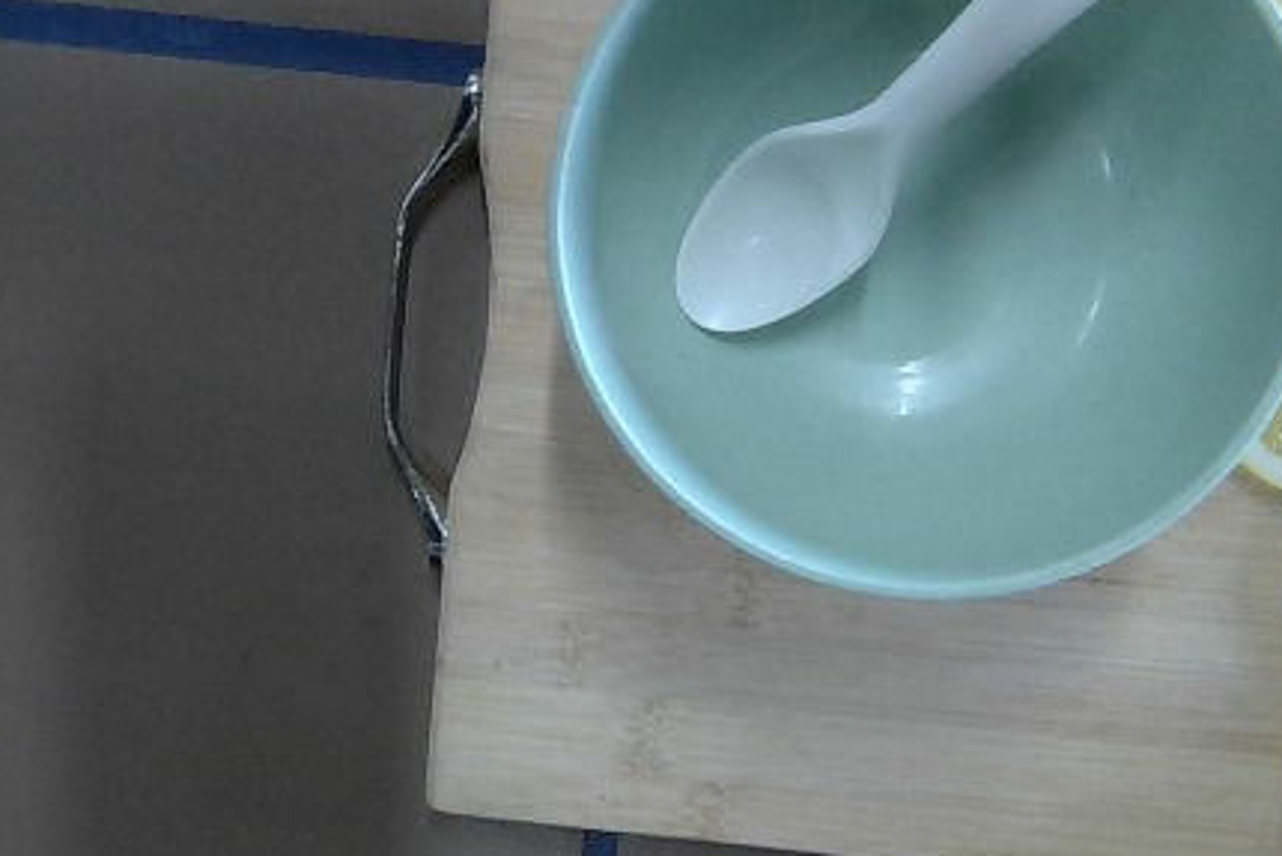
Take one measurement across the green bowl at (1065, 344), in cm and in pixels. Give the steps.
Actual size: about 13.6 cm
Opposite edges: (618, 14), (1264, 420)
Size in the image = sqrt((1264 - 618)^2 + (420 - 14)^2) = 763 px
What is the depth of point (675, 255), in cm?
29.1
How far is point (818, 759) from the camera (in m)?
0.329
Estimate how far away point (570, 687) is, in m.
0.329
